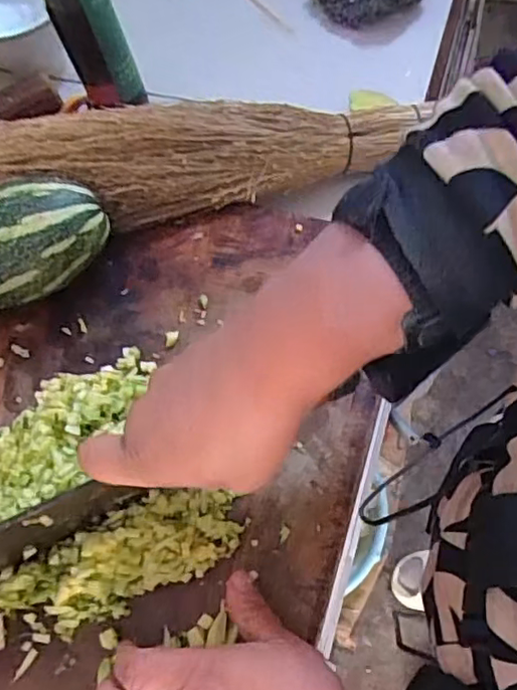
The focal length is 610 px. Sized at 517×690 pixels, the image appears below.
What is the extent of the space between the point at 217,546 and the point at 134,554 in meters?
0.049

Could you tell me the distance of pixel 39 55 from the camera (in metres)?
0.612

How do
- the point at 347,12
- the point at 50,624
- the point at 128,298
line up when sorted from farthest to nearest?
the point at 347,12 → the point at 128,298 → the point at 50,624

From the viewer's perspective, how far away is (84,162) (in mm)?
466

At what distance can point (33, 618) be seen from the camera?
0.377 m

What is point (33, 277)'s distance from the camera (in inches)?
17.43

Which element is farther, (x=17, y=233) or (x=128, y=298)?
(x=128, y=298)

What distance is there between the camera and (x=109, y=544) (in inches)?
14.46

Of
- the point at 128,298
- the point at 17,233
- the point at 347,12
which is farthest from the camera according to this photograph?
the point at 347,12

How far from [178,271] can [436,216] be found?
27.6 centimetres

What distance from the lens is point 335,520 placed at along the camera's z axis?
37.4 cm

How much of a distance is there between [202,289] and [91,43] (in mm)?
221

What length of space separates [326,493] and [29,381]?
8.92 inches

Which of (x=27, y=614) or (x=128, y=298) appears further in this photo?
(x=128, y=298)

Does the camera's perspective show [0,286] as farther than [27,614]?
Yes

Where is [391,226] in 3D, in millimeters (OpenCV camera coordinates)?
(54, -45, 244)

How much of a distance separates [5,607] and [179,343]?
0.199m

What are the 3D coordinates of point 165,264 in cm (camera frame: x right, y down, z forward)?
(-6.5, -5.6, 48.8)

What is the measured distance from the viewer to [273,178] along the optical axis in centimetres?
49.2

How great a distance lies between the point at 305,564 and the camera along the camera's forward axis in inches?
14.42

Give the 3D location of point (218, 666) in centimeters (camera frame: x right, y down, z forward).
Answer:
(-1.9, 16.7, 30.5)

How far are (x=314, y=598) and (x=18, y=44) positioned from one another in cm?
53.3

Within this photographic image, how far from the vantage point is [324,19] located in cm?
62.4
